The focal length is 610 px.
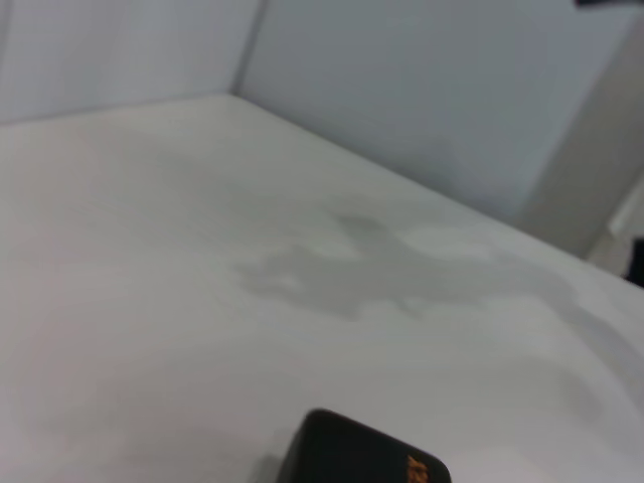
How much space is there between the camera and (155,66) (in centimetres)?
60.6

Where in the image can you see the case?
(347,454)

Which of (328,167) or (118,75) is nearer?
(118,75)

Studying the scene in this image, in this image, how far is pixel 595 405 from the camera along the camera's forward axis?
1.362 feet

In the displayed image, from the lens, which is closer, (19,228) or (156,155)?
(19,228)

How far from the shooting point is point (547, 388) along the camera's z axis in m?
0.411

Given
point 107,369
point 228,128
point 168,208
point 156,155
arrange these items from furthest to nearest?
point 228,128
point 156,155
point 168,208
point 107,369

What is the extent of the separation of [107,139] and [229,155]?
11.7 cm

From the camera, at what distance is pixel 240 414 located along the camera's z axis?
281 mm

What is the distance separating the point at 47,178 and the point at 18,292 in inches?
5.17

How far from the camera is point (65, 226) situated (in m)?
0.363

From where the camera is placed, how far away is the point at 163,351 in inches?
11.77

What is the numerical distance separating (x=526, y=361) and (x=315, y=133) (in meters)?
0.436

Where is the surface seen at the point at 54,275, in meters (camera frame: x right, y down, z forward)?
(-0.135, 0.016, 0.320)

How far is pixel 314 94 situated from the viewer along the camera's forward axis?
30.06 inches

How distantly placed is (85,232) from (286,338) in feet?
0.445

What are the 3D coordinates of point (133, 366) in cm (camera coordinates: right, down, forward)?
(-8.3, 5.6, 28.2)

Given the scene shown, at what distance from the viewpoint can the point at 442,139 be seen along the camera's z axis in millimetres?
739
